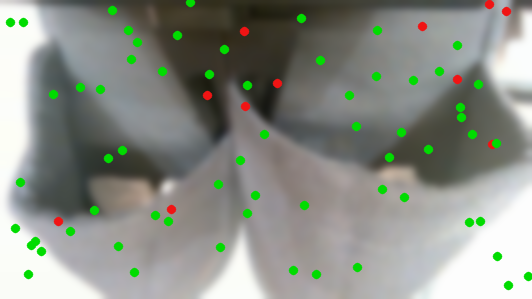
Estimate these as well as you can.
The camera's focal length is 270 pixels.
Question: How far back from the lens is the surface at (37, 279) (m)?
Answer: 0.478 metres

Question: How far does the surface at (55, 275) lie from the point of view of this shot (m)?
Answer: 0.481 metres

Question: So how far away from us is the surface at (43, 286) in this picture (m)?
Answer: 0.477 metres

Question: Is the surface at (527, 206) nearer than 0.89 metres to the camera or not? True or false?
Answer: true

